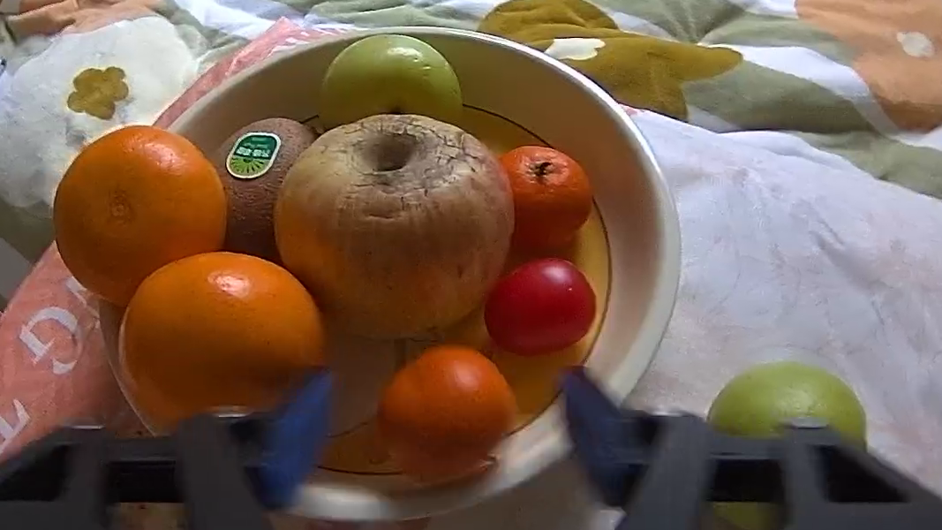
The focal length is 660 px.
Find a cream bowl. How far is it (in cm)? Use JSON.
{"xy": [516, 82], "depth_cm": 26.6}
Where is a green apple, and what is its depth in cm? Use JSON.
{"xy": [388, 71], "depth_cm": 23.3}
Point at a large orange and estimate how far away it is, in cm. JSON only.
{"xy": [139, 202], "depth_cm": 18.0}
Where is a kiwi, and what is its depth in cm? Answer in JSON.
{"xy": [252, 194], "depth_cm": 21.9}
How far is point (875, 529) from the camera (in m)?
0.055
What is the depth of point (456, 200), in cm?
18.2
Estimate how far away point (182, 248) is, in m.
0.185
